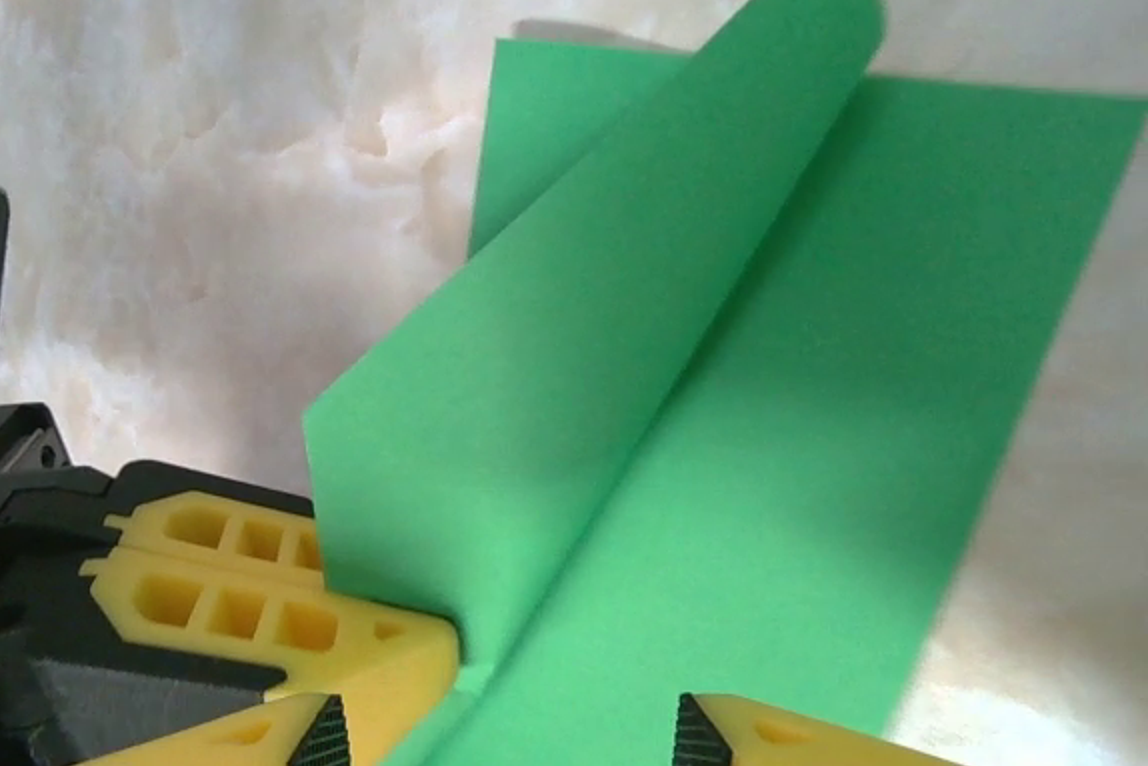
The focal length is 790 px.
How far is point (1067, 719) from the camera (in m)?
0.099
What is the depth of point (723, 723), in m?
0.081
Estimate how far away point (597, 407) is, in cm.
12.2
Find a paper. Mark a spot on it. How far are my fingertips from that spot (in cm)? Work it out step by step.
Where the fingertips would meet: at (513, 731), depth ≈ 9.3 cm
Paper: at (759, 547), depth ≈ 12.2 cm
Forward = object depth - fingertip depth = 12.2 - 9.3 = 2.9 cm
Right of the fingertips ≈ 3.8 cm
Down from the fingertips ≈ -1.8 cm
Total distance = √(forward² + right² + down²) = √(2.9² + 3.8² + (-1.8)²) = 5.1 cm
